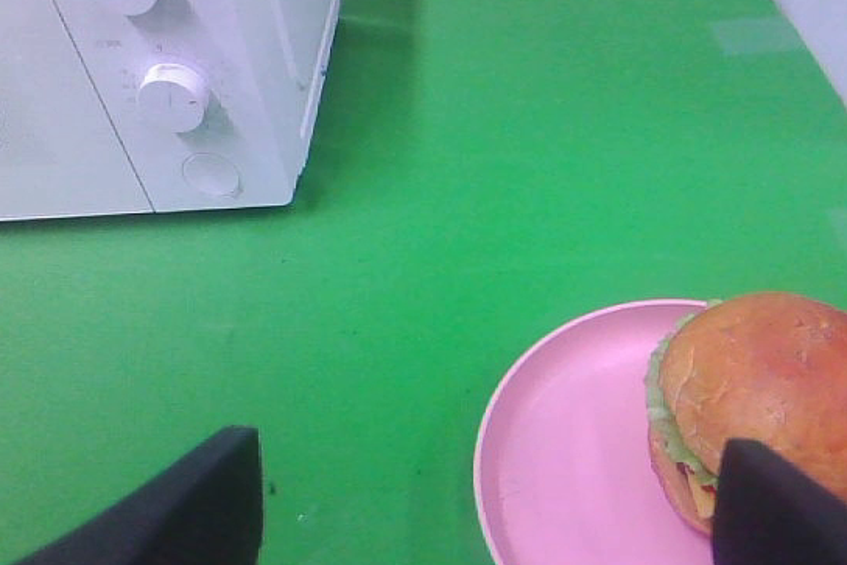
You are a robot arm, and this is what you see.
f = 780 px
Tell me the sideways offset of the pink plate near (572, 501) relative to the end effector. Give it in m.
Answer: Right 0.042 m
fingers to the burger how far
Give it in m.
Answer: 0.225 m
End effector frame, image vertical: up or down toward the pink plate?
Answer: Down
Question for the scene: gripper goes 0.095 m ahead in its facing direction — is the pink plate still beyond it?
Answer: Yes
